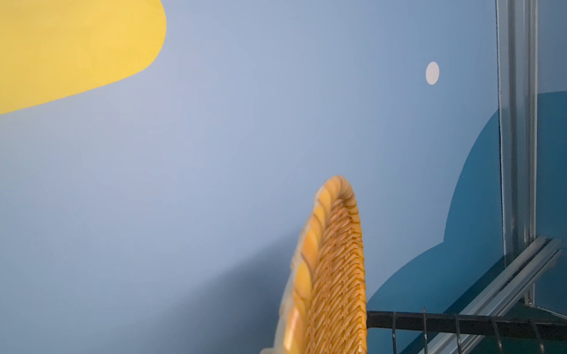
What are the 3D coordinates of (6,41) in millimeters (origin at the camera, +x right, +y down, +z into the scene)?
(-164, -74, 182)

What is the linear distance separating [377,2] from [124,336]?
1.236 feet

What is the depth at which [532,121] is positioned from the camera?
481mm

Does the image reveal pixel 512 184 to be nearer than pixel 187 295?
No

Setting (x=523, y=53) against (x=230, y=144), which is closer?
(x=230, y=144)

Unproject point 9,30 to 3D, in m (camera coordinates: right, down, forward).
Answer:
(-0.162, -0.080, 0.182)

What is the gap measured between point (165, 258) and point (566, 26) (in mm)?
556

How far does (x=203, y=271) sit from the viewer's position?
0.822ft

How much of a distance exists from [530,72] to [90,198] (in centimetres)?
56.8

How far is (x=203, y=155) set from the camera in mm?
247

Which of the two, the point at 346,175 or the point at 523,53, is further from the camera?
the point at 523,53

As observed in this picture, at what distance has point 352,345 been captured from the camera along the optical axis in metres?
0.200

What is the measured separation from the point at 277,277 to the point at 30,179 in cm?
21.1

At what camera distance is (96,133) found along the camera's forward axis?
0.677 ft

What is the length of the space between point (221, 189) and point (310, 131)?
105mm

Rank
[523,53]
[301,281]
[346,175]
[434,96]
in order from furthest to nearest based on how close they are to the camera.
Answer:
[523,53], [434,96], [346,175], [301,281]

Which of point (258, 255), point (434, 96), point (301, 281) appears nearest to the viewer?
point (301, 281)

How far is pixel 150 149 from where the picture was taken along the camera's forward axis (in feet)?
0.739

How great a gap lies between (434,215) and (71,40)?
43.9 centimetres

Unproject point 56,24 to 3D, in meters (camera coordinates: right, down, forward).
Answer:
(-0.142, -0.087, 0.194)

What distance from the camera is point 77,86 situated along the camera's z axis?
0.200 m

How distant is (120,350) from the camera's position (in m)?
0.216

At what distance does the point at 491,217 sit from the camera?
1.695 feet
